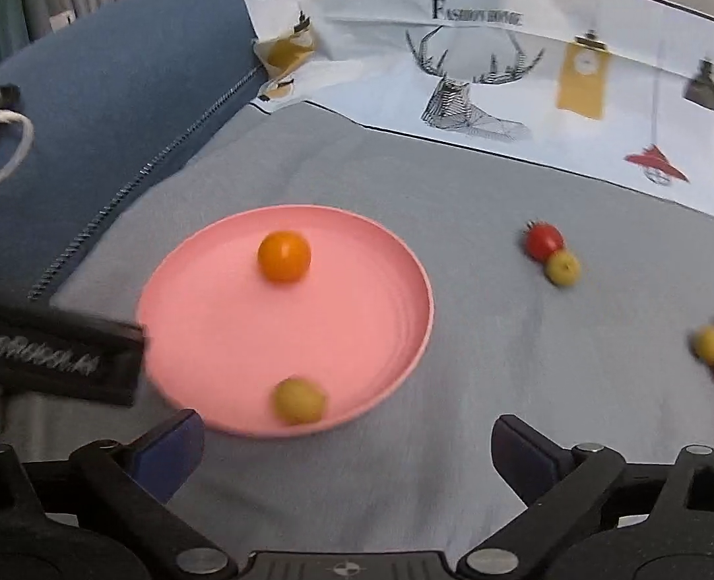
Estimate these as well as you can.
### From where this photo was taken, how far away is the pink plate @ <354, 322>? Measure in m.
0.332

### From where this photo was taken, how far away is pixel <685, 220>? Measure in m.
0.412

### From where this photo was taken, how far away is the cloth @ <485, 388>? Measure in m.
0.301

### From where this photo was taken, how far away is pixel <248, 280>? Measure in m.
0.358

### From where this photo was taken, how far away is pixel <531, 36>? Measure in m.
0.524

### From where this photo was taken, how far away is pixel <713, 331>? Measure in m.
0.302

